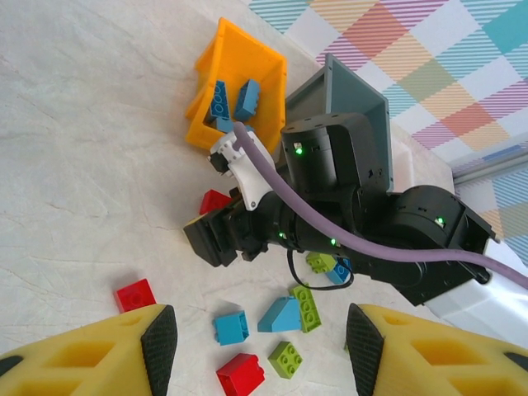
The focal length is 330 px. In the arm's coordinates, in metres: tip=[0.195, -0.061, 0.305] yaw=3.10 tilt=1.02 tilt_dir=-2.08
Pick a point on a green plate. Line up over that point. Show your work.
Green plate: pixel (307, 306)
Going straight down, the gripper lands at: (81, 333)
Error right in the picture ≈ 0.286 m
Error up in the picture ≈ 0.038 m
Picture right, in the arm's axes = (cos(yaw), sin(yaw)) = (cos(3.10), sin(3.10)) = (-0.999, 0.042)
Picture up, in the arm's axes = (-sin(yaw), cos(yaw)) = (-0.042, -0.999)
Move = error right × picture right + error up × picture up = 0.286 × (-0.999, 0.042) + 0.038 × (-0.042, -0.999) = (-0.287, -0.026) m
Goal = tip + move = (0.195, -0.061) + (-0.287, -0.026) = (-0.092, -0.087) m
Distance to move = √((-0.287)² + (-0.026)²) = 0.288 m
Lined up already (within 0.02 m)? 0.288 ≥ 0.02, so no
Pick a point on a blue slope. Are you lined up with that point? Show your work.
Blue slope: pixel (281, 315)
Going straight down, the gripper lands at: (81, 333)
Error right in the picture ≈ 0.219 m
Error up in the picture ≈ 0.023 m
Picture right, in the arm's axes = (cos(yaw), sin(yaw)) = (cos(3.10), sin(3.10)) = (-0.999, 0.042)
Picture up, in the arm's axes = (-sin(yaw), cos(yaw)) = (-0.042, -0.999)
Move = error right × picture right + error up × picture up = 0.219 × (-0.999, 0.042) + 0.023 × (-0.042, -0.999) = (-0.220, -0.014) m
Goal = tip + move = (0.195, -0.061) + (-0.220, -0.014) = (-0.025, -0.075) m
Distance to move = √((-0.220)² + (-0.014)²) = 0.220 m
Lined up (within 0.02 m)? 0.220 ≥ 0.02, so no
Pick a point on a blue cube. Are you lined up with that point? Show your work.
Blue cube: pixel (232, 328)
Going straight down, the gripper lands at: (81, 333)
Error right in the picture ≈ 0.153 m
Error up in the picture ≈ 0.007 m
Picture right, in the arm's axes = (cos(yaw), sin(yaw)) = (cos(3.10), sin(3.10)) = (-0.999, 0.042)
Picture up, in the arm's axes = (-sin(yaw), cos(yaw)) = (-0.042, -0.999)
Move = error right × picture right + error up × picture up = 0.153 × (-0.999, 0.042) + 0.007 × (-0.042, -0.999) = (-0.153, -0.001) m
Goal = tip + move = (0.195, -0.061) + (-0.153, -0.001) = (0.042, -0.062) m
Distance to move = √((-0.153)² + (-0.001)²) = 0.153 m
Lined up (within 0.02 m)? 0.153 ≥ 0.02, so no
